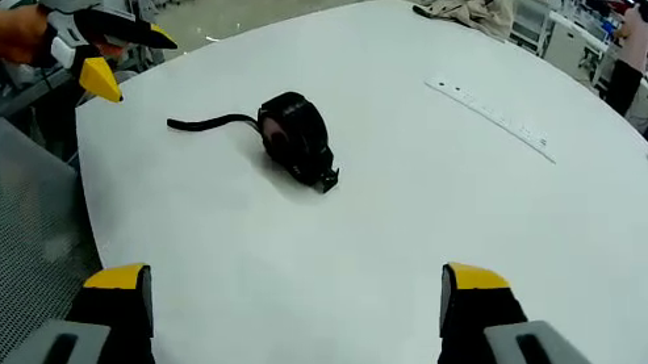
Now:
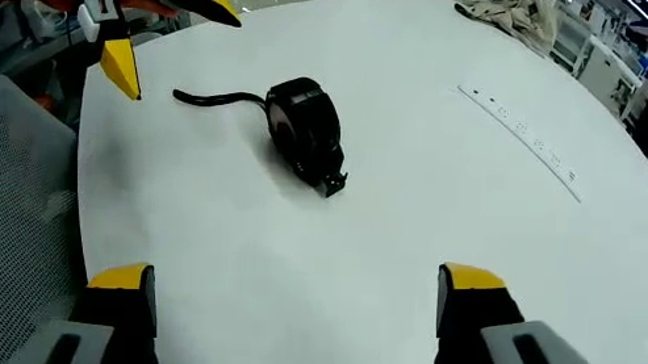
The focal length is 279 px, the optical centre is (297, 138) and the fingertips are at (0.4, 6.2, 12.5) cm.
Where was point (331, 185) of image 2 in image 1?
[326, 182]
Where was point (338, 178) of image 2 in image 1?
[331, 174]
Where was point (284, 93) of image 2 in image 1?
[275, 107]
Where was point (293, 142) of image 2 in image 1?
[289, 148]
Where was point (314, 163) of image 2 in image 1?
[310, 165]
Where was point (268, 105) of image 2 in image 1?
[261, 120]
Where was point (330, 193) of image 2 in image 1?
[326, 189]
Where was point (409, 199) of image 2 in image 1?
[396, 186]
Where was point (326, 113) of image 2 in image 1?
[314, 120]
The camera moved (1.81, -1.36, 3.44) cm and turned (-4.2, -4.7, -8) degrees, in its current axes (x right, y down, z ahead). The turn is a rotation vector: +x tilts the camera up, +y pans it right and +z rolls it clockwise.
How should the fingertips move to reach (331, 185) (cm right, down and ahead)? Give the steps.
Same point in image 1: (326, 182)
Lens distortion: small
Corrected for the turn = (326, 182) rotated by (4.2, 4.7, 8) degrees = (344, 167)
Disparity in y = 167 − 185 = -18 px
Pixels from centre = 167 − 138 = 29 px
Depth = (focal length × move down − pixels from centre × move ahead) / disparity = (279 × (-1.36) − 29 × 3.44) / (-18) = (-379.44 − 99.76) / (-18) = -479.2 / (-18) = 26.6 cm
Right of the camera = (x − centre x) × depth / focal length = (331 − 297) × 26.6 / 279 = 3.2 cm
Down from the camera = (y − centre y) × depth / focal length = (185 − 138) × 26.6 / 279 = 4.5 cm
Offset = (right, down, depth) − fingertips = (3.2, 4.5, 26.6) − (0.4, 6.2, 12.5) = (2.8, -1.7, 14.1) cm
If I closed now, would that point be between the fingertips? no
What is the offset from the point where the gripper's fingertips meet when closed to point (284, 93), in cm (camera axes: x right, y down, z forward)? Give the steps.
Same point in image 1: (275, 107)
Lens distortion: small
Corrected for the turn = (275, 107) rotated by (4.2, 4.7, 8) degrees = (304, 85)
Disparity in x = 304 − 284 = 20 px
Pixels from centre = 304 − 297 = 7 px
Depth = (focal length × move right − pixels from centre × move ahead) / disparity = (279 × 1.81 − 7 × 3.44) / 20 = (504.99 − 24.08) / 20 = 480.91 / 20 = 24.0 cm
Right of the camera = (x − centre x) × depth / focal length = (284 − 297) × 24.0 / 279 = -1.1 cm
Down from the camera = (y − centre y) × depth / focal length = (93 − 138) × 24.0 / 279 = -3.9 cm
Offset = (right, down, depth) − fingertips = (-1.1, -3.9, 24.0) − (0.4, 6.2, 12.5) = (-1.5, -10.1, 11.5) cm
If I closed now, would that point be between the fingertips? no
